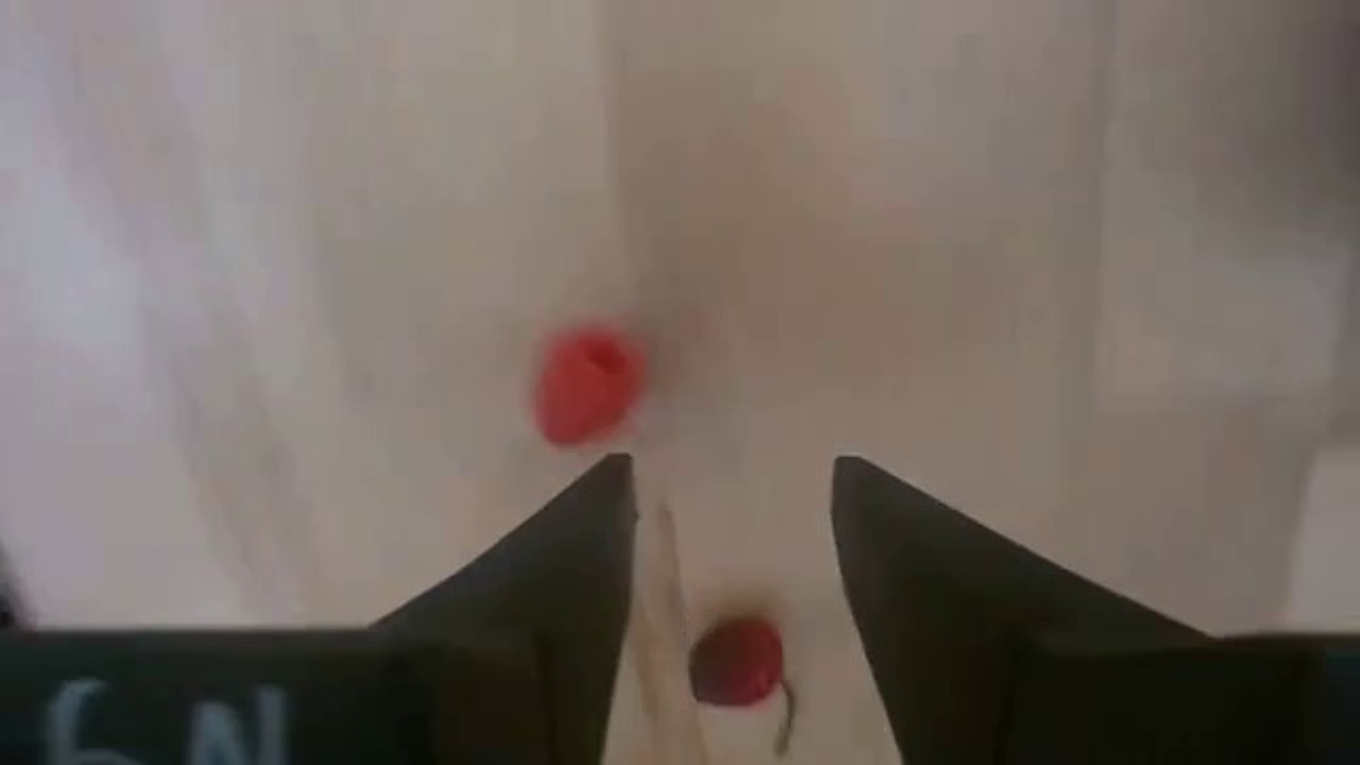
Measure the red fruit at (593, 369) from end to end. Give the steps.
Physical span ≈ 2.7 cm
Edge pixels: (571, 444), (606, 328)
Apparent span = √((606 - 571)² + (444 - 328)²) = 121 px
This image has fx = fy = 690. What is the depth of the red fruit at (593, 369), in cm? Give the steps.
Distance from the camera = focal length × physical span / apparent span = 690 × 2.7 / 121 = 15.4 cm
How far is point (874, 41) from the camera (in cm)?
13.3
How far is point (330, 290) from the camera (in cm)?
15.6
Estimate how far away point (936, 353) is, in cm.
14.9
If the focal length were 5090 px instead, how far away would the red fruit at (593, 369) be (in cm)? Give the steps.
Distance from the camera = focal length × physical span / apparent span = 5090 × 2.7 / 121 = 113.6 cm
